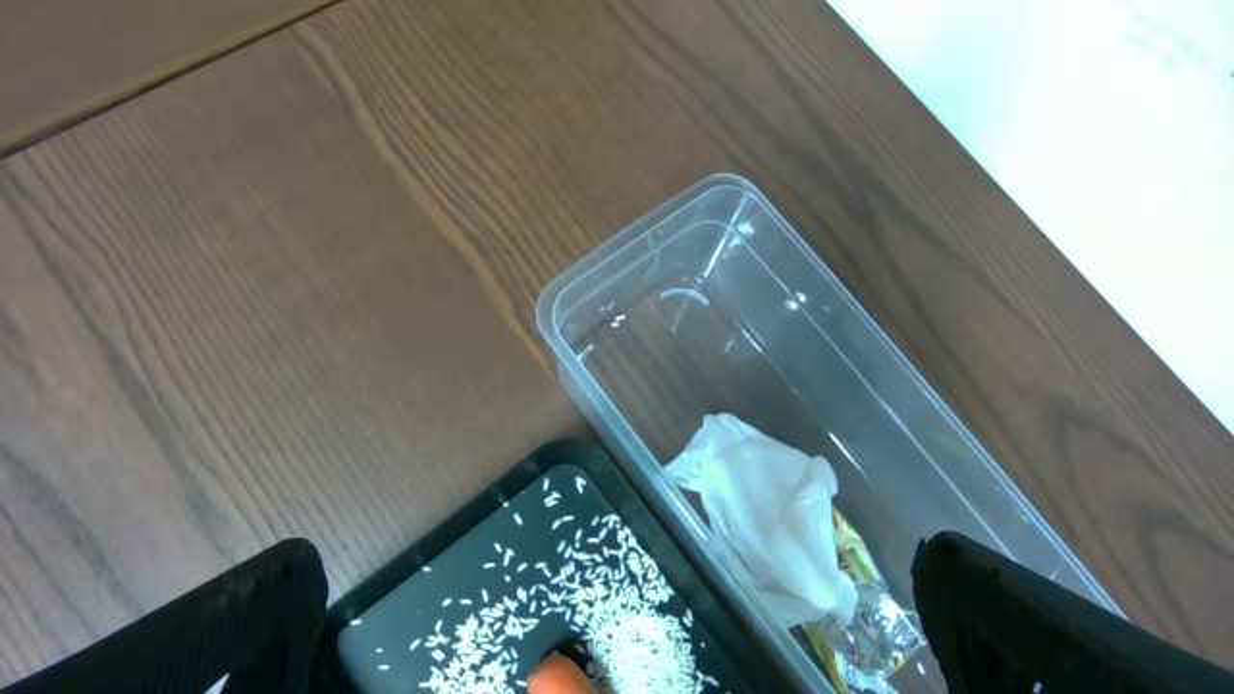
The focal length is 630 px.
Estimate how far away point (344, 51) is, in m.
0.42
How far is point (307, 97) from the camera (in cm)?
40.9
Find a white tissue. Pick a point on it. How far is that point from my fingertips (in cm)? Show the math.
Where the fingertips would meet: at (613, 568), depth: about 9.5 cm
White tissue: at (764, 484), depth: about 35.6 cm
Ahead = object depth - fingertip depth = 35.6 - 9.5 = 26.1 cm
Right of the fingertips: about 8.3 cm
Down from the fingertips: about 4.5 cm
Straight-line distance = sqrt(ahead^2 + right^2 + down^2) = sqrt(26.1^2 + 8.3^2 + 4.5^2) = 27.8 cm
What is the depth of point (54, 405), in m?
0.34
